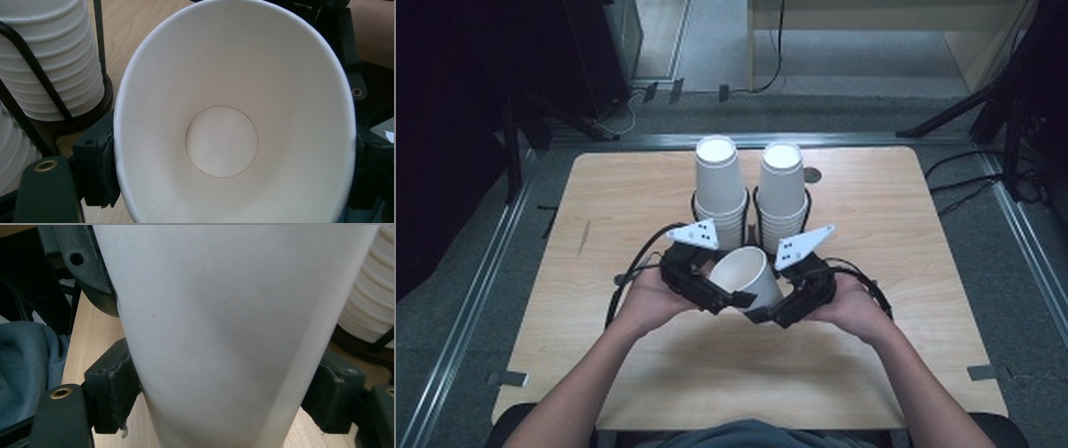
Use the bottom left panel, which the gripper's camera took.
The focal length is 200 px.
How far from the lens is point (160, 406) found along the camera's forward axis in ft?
0.232

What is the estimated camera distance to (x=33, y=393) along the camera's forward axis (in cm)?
19.1

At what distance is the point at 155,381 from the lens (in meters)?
0.064

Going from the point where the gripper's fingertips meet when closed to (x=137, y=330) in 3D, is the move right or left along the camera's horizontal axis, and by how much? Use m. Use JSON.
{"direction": "left", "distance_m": 0.025}

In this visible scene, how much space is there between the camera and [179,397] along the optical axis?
0.062 m

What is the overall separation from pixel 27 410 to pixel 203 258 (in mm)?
222

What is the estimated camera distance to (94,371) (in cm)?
6.7

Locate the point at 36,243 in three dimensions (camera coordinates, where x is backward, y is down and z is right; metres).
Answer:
(-0.297, -0.138, -0.237)

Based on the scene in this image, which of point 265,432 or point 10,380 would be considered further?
point 10,380

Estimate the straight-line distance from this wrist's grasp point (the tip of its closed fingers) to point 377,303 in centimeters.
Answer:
13.7

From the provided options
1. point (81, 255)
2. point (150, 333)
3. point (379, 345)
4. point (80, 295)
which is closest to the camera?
point (150, 333)

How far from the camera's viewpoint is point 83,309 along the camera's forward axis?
290mm

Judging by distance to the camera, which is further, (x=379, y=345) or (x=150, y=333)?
(x=379, y=345)

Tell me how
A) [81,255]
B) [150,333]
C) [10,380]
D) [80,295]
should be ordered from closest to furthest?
[150,333] → [81,255] → [10,380] → [80,295]

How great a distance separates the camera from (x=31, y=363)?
8.63 inches

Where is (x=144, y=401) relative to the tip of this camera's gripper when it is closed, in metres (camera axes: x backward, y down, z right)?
(-0.084, 0.057, -0.059)

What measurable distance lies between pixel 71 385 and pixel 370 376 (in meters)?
0.221

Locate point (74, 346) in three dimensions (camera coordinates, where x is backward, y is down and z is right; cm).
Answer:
(-25.1, 1.4, -15.2)

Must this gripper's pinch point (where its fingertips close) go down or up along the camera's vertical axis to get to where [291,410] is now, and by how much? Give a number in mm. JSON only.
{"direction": "down", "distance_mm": 19}

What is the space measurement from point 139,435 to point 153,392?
135mm

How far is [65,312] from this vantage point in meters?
0.389

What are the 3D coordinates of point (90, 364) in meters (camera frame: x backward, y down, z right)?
(-0.232, 0.032, -0.122)

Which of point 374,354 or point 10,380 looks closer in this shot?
point 374,354

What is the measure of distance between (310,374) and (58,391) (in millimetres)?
81

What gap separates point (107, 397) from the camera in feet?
0.219
